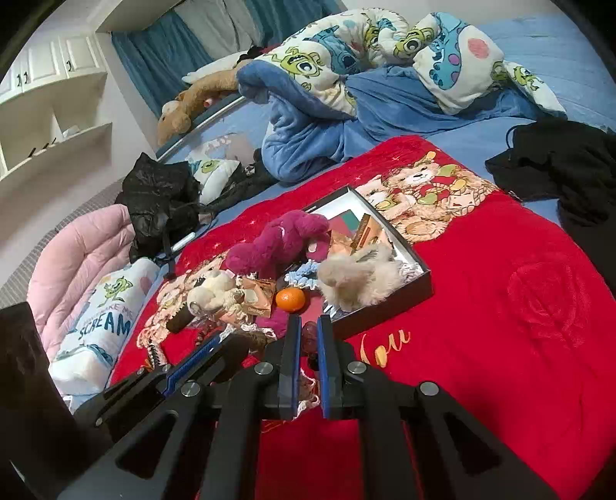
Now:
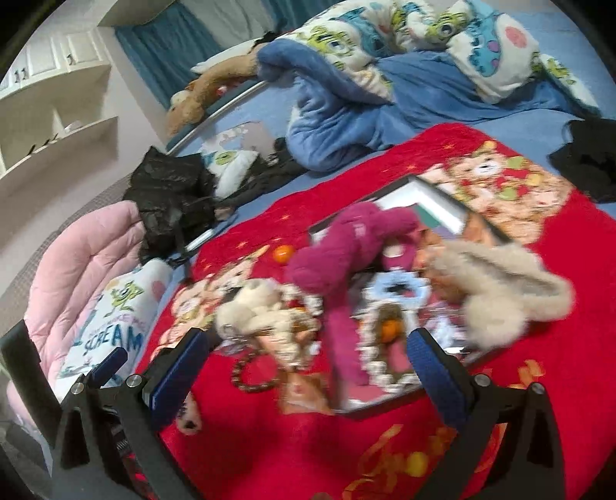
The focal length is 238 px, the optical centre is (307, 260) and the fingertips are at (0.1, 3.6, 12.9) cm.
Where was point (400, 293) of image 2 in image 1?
[313, 278]
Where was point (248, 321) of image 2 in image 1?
[209, 300]
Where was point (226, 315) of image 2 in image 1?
[193, 295]
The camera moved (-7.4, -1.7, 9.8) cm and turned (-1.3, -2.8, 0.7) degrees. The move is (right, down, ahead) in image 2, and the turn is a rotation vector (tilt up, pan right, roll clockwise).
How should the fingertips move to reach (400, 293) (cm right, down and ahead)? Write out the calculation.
In image 1: (313, 278)
Lens distortion: too large to triangulate
Estimated depth ≈ 23.1 cm
Right of the camera ≈ 9.7 cm
Down from the camera ≈ 3.4 cm
From the fingertips = (right, down, depth) - fingertips = (9.7, 3.4, 23.1) - (0.1, 3.6, 12.9) = (9.6, -0.2, 10.2) cm
Would the fingertips close on that exact spot? no
